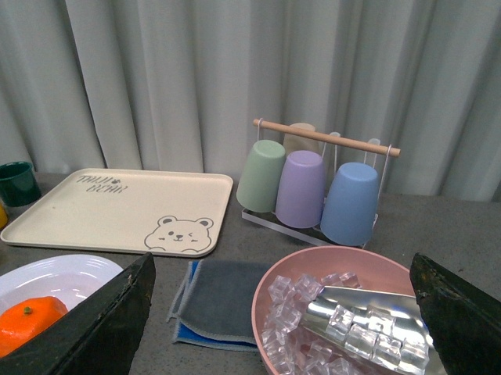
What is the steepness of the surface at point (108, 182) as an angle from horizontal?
3 degrees.

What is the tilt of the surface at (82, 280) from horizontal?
38 degrees.

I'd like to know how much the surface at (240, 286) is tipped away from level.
0 degrees.

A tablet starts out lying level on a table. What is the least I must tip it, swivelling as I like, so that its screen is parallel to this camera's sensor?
59 degrees.

